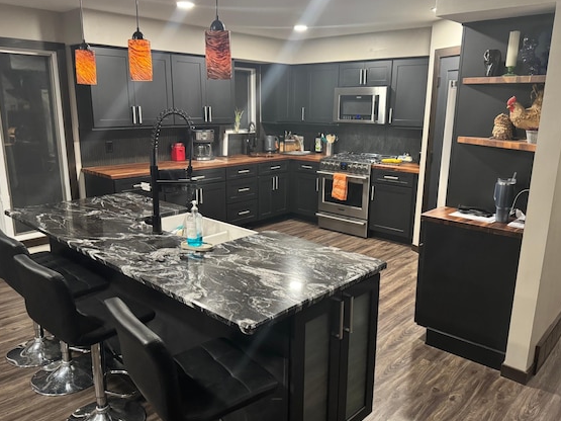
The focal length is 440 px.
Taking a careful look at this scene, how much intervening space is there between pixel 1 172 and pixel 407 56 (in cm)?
461

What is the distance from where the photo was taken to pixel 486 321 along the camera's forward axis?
9.44 ft

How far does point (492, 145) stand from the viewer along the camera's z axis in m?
2.83

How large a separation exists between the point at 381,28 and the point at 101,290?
431 centimetres

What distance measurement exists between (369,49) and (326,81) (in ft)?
2.47

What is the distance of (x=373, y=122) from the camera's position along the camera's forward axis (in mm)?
5553

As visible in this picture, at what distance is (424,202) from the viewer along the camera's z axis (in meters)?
4.97

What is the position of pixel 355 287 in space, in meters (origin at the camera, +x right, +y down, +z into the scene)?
(0.34, 0.35, 2.02)

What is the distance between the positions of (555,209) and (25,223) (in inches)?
127

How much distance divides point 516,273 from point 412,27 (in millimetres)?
3461

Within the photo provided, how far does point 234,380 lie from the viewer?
5.48 feet

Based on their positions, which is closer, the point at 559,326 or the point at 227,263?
the point at 227,263

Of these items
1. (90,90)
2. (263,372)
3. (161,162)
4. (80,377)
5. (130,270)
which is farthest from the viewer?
(161,162)

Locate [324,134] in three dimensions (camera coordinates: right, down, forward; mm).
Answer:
(663, -1134, 6603)

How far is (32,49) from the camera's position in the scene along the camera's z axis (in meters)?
4.50

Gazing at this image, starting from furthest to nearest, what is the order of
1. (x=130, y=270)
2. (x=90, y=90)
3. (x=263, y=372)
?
1. (x=90, y=90)
2. (x=130, y=270)
3. (x=263, y=372)

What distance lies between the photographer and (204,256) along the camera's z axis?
2.24 metres

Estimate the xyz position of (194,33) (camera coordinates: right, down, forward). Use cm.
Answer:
(-102, -209, 530)

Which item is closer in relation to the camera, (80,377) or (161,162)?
(80,377)

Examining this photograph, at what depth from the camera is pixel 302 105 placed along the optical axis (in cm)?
644

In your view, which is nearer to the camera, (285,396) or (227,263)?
(285,396)

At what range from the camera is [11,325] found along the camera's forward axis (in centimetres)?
346

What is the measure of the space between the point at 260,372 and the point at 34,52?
4313 millimetres
